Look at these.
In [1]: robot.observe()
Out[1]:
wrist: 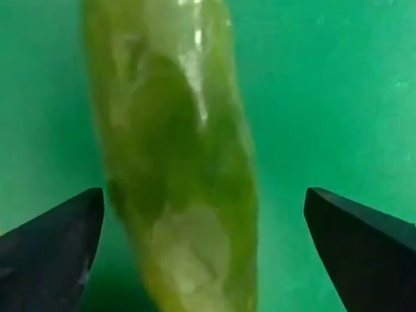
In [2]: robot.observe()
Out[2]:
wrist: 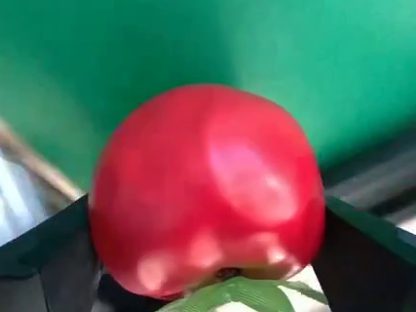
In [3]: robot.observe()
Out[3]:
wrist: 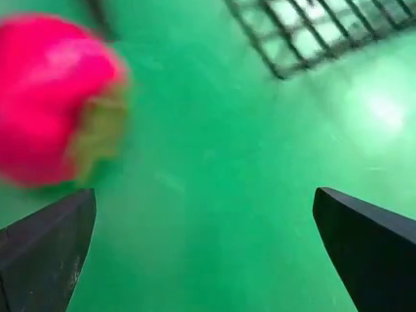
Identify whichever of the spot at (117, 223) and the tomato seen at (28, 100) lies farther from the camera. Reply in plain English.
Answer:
I think the spot at (117, 223).
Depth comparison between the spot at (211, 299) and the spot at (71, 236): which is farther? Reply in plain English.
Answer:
I'd go with the spot at (211, 299).
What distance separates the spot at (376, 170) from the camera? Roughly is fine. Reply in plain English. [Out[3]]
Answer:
I'd estimate 0.21 m.
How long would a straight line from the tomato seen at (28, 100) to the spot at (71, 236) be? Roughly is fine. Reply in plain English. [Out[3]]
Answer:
Roughly 0.06 m in a straight line.
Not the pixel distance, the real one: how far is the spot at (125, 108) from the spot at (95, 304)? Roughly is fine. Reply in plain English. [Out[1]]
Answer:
approx 0.10 m
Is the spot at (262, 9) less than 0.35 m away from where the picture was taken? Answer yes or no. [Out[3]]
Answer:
yes
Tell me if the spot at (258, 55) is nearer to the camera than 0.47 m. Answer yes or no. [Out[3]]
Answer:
yes
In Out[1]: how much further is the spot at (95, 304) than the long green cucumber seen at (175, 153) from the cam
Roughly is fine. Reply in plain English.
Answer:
Around 0.05 m deeper.
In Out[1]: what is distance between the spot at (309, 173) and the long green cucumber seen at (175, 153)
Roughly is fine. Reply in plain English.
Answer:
Looks like 0.07 m.
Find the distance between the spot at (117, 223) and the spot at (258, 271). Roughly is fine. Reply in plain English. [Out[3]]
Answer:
That's roughly 0.08 m.
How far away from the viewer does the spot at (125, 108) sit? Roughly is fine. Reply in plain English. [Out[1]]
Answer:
Close to 0.10 m.
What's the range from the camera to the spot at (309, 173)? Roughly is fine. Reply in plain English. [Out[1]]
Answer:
0.14 m.
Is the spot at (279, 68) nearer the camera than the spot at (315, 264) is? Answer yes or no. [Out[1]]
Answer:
yes
